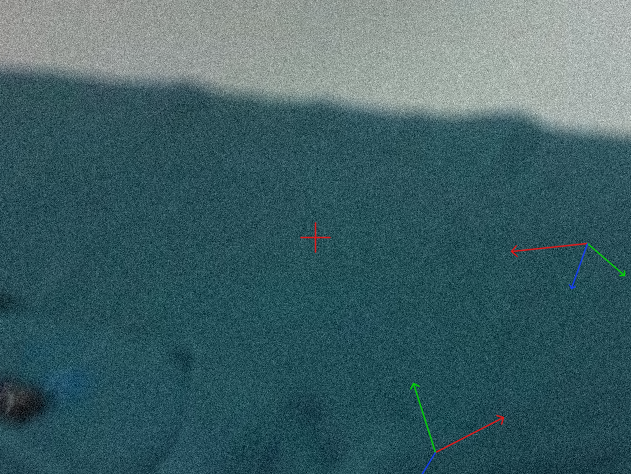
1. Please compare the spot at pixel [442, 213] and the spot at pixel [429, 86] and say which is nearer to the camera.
The spot at pixel [442, 213]
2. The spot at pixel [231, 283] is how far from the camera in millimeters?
429 millimeters
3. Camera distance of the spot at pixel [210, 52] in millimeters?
661 millimeters
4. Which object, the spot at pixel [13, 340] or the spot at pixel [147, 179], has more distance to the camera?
The spot at pixel [147, 179]
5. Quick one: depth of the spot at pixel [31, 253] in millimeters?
463 millimeters
